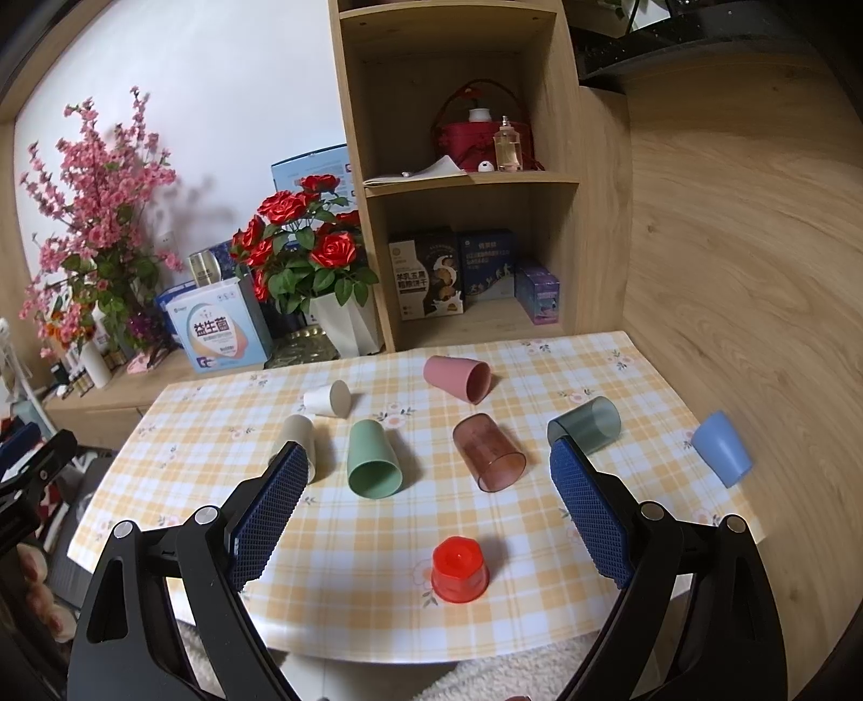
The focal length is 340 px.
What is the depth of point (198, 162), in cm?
75.7
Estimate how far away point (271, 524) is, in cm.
8.5
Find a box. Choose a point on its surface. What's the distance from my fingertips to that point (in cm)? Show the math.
Where the fingertips would meet: pixel (429, 450), depth: about 12.9 cm
Box: pixel (424, 259), depth: about 82.4 cm
Ahead = object depth - fingertip depth = 82.4 - 12.9 = 69.5 cm
Right of the fingertips: about -0.6 cm
Down from the fingertips: about -28.8 cm
Distance = sqrt(ahead^2 + right^2 + down^2) = sqrt(69.5^2 + (-0.6)^2 + (-28.8)^2) = 75.2 cm
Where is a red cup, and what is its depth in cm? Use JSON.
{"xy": [459, 573], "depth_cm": 26.4}
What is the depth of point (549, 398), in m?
0.549
